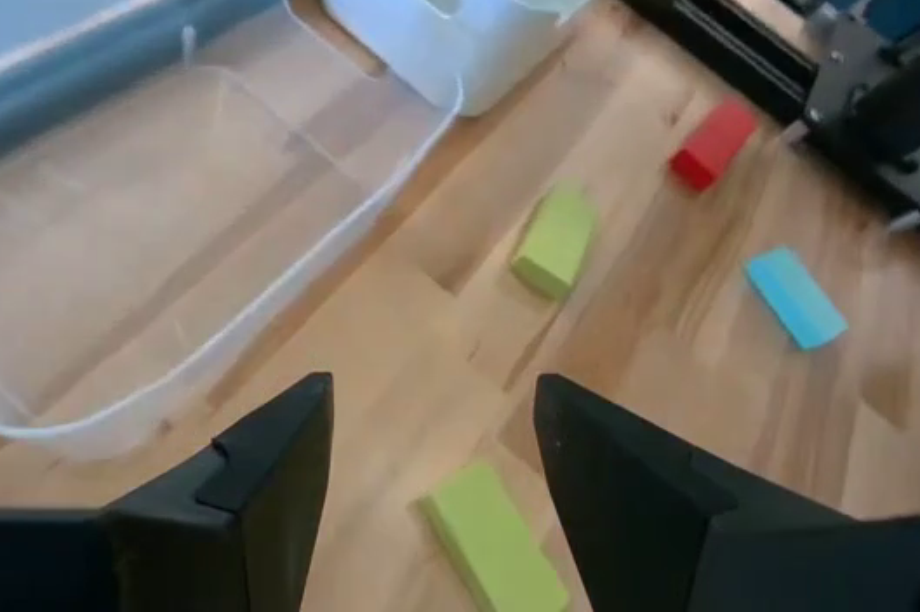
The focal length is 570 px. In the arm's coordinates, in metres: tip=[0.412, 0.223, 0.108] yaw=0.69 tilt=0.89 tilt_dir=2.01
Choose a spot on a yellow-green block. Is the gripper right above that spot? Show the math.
Yellow-green block: pixel (486, 534)
Spot straight below the gripper: (329, 503)
Error right in the picture ≈ 0.058 m
Error up in the picture ≈ -0.010 m
Picture right, in the arm's axes = (cos(yaw), sin(yaw)) = (cos(0.69), sin(0.69)) = (0.771, 0.637)
Picture up, in the arm's axes = (-sin(yaw), cos(yaw)) = (-0.637, 0.771)
Move = error right × picture right + error up × picture up = 0.058 × (0.771, 0.637) + (-0.010) × (-0.637, 0.771) = (0.051, 0.029) m
New position = tip + move = (0.412, 0.223) + (0.051, 0.029) = (0.463, 0.252) m
Distance to move = √(0.051² + 0.029²) = 0.059 m
Lined up (within 0.02 m)? 0.059 ≥ 0.02, so no
